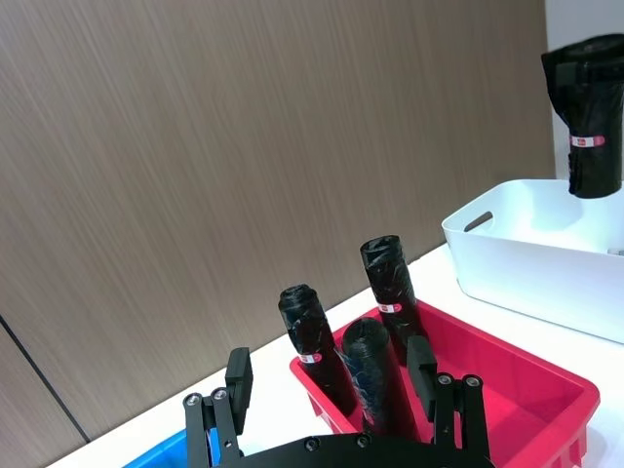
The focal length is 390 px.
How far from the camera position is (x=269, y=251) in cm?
59.1

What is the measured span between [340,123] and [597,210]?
0.393m

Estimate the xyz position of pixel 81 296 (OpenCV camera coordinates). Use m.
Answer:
(-0.297, 0.088, 0.487)

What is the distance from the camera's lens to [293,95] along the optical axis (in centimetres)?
56.1

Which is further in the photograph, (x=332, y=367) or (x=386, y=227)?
(x=386, y=227)

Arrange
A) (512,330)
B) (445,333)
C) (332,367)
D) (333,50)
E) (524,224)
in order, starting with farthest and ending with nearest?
(524,224) → (333,50) → (512,330) → (445,333) → (332,367)

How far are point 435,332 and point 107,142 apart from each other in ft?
1.515

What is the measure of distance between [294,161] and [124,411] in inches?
17.11

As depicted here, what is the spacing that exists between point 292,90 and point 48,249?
38.2 cm

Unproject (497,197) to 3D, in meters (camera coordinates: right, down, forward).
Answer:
(0.297, -0.049, 0.618)

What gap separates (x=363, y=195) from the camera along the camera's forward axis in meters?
0.647

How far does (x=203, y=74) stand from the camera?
0.502 meters

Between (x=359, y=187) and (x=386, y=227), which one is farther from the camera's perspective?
(x=386, y=227)

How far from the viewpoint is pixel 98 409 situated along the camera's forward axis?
0.520 metres

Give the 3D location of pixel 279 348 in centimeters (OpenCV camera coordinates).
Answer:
(-5.4, 18.9, 60.1)

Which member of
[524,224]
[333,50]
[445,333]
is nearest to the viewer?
[445,333]

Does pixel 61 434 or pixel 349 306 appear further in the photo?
pixel 349 306

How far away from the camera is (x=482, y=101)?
72.4cm

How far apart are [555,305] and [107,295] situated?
558 millimetres

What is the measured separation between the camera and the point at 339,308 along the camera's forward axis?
655 millimetres

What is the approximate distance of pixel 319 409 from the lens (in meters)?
0.437

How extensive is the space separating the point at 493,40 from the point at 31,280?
829 mm

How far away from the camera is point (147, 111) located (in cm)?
48.2
